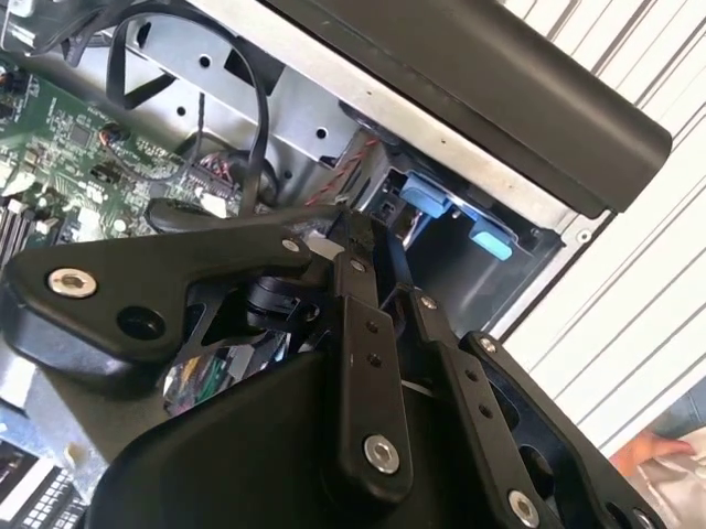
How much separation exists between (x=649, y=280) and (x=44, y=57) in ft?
1.52

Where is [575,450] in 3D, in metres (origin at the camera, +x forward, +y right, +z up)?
(0.090, 0.046, -0.039)

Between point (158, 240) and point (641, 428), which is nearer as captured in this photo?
point (158, 240)

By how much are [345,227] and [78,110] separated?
24.2 cm

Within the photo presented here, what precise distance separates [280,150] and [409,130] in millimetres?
178

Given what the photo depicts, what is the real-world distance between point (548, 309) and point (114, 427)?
354 mm

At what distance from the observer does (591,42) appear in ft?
0.92

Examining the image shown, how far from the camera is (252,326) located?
0.10 m

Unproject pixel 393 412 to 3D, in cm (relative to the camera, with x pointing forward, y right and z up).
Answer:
(7.4, 0.7, -2.5)

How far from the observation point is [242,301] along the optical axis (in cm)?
10.4

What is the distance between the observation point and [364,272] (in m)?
0.12

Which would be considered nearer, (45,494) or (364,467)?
(364,467)

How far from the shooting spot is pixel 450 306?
0.719 ft

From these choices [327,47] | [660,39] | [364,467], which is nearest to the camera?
[364,467]

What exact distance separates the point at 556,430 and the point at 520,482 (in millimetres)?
29

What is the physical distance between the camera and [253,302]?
0.10 m

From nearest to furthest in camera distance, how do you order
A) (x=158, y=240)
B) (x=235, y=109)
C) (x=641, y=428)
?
(x=158, y=240)
(x=235, y=109)
(x=641, y=428)

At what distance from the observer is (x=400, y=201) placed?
0.17 metres

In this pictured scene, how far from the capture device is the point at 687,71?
0.28m

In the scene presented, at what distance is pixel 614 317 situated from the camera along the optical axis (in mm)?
359

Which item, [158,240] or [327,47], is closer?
[158,240]

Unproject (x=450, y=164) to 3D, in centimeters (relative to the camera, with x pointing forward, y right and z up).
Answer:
(14.3, 3.2, 3.2)

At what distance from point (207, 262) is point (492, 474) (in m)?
0.06
